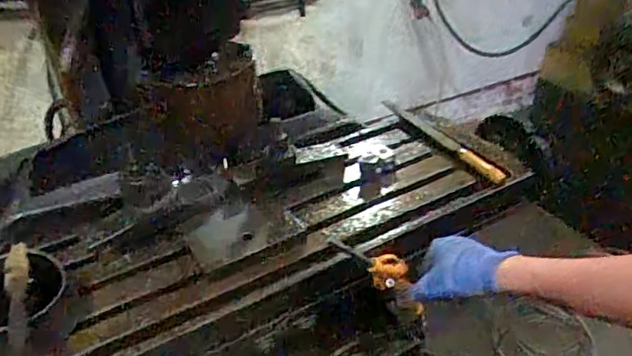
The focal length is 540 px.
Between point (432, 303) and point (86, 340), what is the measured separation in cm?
36.6

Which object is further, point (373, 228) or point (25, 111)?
point (25, 111)

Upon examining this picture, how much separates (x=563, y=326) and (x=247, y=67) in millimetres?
471

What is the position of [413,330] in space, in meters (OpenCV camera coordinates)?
(0.111, 0.173, 0.616)

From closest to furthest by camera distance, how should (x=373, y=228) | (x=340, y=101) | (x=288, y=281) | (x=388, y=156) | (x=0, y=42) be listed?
(x=288, y=281)
(x=373, y=228)
(x=388, y=156)
(x=0, y=42)
(x=340, y=101)

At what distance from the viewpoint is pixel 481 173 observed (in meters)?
0.748

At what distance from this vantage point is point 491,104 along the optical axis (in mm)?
2618

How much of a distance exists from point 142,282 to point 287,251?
16.8cm

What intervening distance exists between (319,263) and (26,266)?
315 millimetres

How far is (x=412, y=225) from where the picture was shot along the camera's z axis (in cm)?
68.1

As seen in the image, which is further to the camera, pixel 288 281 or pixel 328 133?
pixel 328 133

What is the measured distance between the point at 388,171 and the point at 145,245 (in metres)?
0.337

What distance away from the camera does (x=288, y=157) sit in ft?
2.365

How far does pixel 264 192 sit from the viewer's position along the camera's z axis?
2.250ft

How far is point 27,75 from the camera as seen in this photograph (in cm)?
151.0

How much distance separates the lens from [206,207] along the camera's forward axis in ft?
2.130

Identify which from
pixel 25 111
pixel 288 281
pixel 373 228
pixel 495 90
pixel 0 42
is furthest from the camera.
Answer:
pixel 495 90

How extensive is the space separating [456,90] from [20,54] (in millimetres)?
1778

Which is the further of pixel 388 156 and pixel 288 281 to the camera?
pixel 388 156

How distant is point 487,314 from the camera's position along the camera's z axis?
58.2 centimetres

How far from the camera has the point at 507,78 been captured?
103.86 inches

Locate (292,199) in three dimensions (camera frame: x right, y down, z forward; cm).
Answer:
(-3.0, 2.8, 70.2)

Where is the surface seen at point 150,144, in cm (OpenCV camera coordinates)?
(-24.3, -4.9, 79.5)
